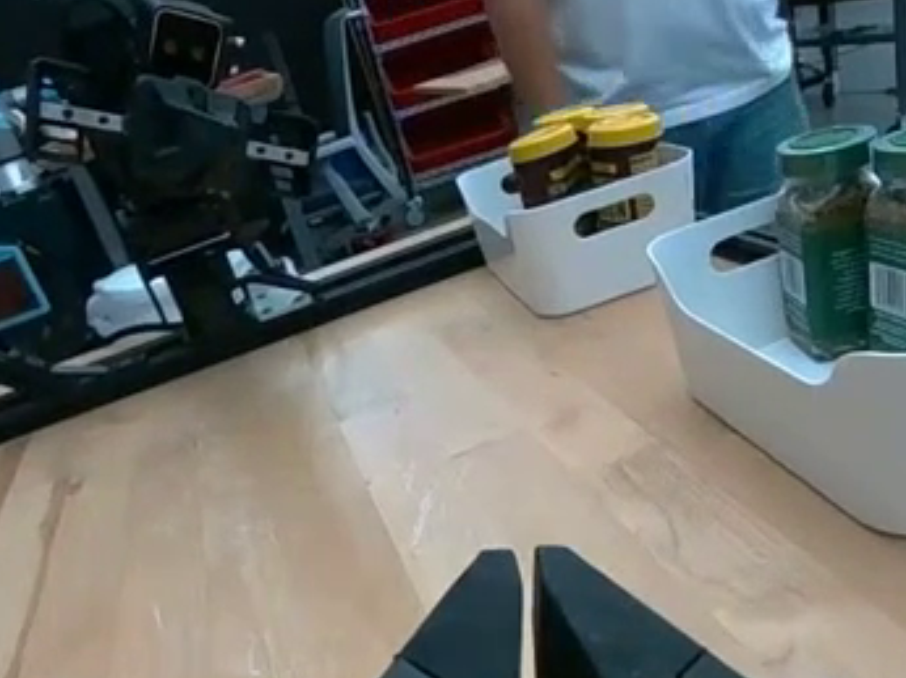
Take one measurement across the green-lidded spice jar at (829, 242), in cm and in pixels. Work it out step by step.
Actual size ≈ 4.1 cm
Opposite edges: (778, 240), (864, 244)
Size in the image = sqrt((864 - 778)^2 + (244 - 240)^2) = 86 px
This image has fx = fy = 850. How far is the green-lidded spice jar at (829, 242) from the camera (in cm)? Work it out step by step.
Depth = focal length * actual size / size in the image = 850 * 4.1 / 86 = 40.5 cm
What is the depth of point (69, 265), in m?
2.776
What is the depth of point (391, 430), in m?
0.515
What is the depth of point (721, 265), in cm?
45.3
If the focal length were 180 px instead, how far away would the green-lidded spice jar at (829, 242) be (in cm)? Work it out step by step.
Depth = focal length * actual size / size in the image = 180 * 4.1 / 86 = 8.6 cm
